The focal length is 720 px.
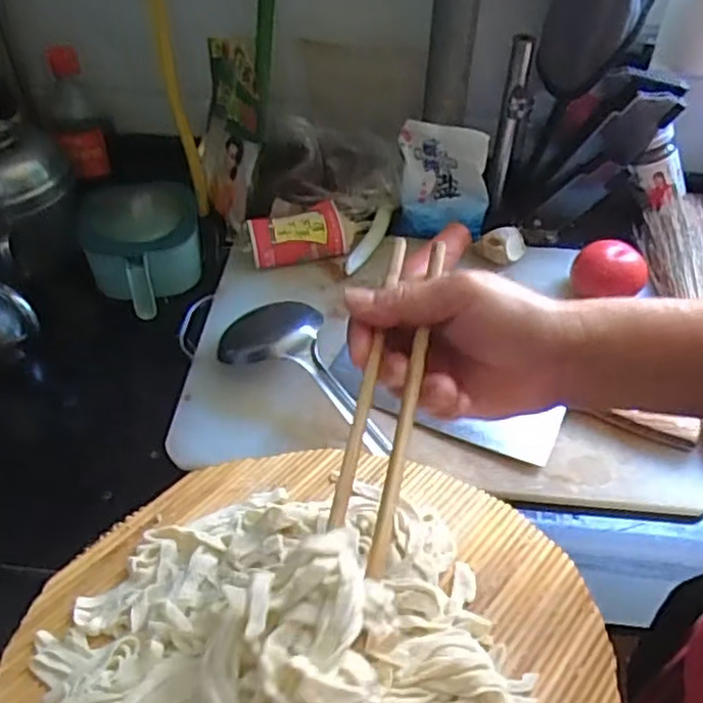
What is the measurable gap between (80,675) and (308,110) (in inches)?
28.77

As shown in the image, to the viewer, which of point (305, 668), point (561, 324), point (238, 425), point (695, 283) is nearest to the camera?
point (305, 668)

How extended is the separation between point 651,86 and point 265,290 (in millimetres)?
468

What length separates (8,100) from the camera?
86.3 cm

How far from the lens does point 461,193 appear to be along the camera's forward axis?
2.766ft

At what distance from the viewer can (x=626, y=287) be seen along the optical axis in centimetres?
75.6

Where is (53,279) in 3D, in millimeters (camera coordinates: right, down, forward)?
(-324, -78, 779)

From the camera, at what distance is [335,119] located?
3.013 feet

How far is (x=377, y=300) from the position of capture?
0.350 meters

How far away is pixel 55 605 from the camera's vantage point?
384mm

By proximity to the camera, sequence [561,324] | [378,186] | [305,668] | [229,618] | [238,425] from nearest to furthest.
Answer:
[305,668] < [229,618] < [561,324] < [238,425] < [378,186]

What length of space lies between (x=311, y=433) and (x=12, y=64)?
1.921ft

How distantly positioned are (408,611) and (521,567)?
0.250 feet

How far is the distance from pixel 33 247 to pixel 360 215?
36.9 cm

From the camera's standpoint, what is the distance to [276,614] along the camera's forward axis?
0.956 feet

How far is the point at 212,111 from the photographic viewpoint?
931 mm

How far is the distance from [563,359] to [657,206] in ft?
1.966

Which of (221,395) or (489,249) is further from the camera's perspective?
(489,249)

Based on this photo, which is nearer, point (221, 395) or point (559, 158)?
point (221, 395)

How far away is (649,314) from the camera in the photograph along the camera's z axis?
34.7 cm

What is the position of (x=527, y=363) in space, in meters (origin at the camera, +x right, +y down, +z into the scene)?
(0.084, 0.006, 0.341)

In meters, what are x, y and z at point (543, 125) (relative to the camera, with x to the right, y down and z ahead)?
(0.221, -0.261, 0.825)

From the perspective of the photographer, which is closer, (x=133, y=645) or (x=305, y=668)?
(x=305, y=668)
